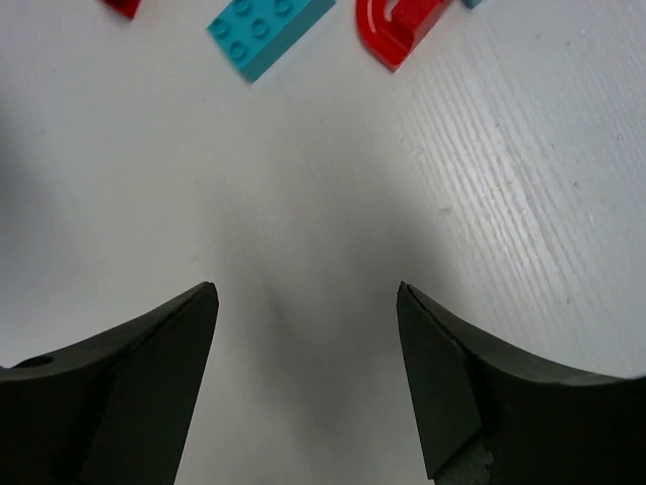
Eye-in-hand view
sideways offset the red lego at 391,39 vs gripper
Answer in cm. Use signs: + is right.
+4.0

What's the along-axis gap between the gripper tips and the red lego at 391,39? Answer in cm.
12.6

